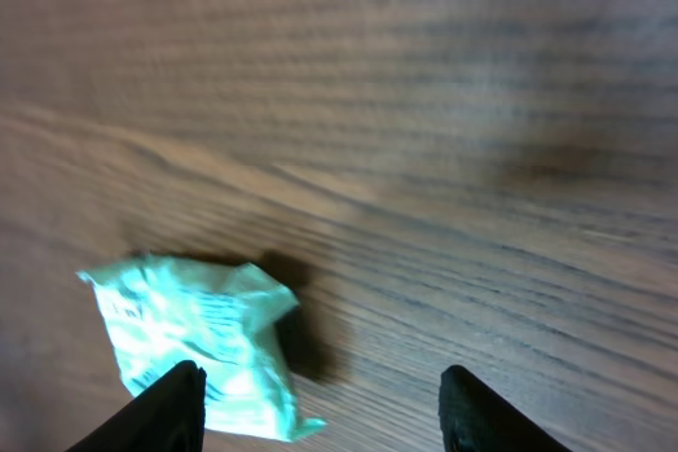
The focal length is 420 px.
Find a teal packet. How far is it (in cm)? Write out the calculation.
Pixel: (188, 310)
Edges: (181, 258), (220, 430)
Apparent size = √((220 - 181)² + (430 - 258)²) = 176 px
True size ≈ 7.0 cm
Distance = focal length · true size / apparent size = 420 · 7.0 / 176 = 16.7 cm
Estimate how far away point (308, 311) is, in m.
0.17
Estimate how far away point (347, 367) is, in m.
0.18
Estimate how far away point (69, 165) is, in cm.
20.7
